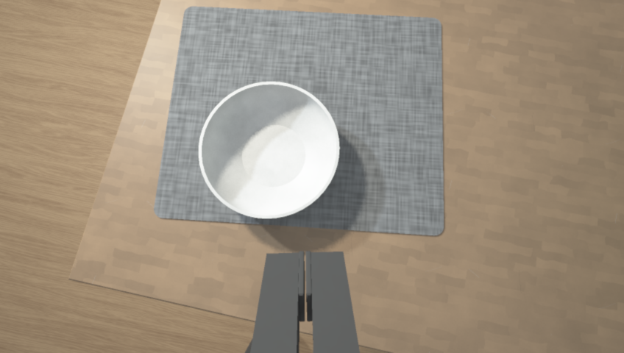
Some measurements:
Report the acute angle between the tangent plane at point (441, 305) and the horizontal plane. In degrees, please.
0
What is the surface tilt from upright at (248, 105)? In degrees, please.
45
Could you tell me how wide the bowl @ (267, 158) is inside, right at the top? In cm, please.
13.2
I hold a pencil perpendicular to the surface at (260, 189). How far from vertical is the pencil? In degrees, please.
24
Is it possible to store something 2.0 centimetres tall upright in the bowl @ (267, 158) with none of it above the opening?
yes
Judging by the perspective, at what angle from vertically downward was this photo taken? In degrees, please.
9
